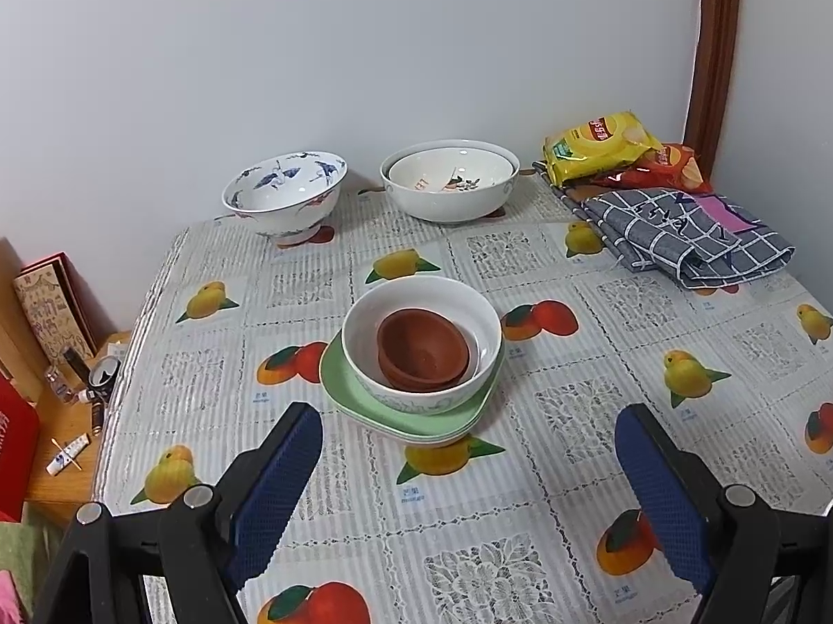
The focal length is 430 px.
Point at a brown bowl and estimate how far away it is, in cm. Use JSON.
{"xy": [424, 347], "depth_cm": 33.6}
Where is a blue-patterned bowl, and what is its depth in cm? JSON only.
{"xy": [285, 193], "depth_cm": 59.5}
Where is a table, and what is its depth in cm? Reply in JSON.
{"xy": [490, 583], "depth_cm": 24.0}
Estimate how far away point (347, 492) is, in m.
0.290
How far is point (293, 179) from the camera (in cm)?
59.8
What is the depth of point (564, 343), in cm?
41.4
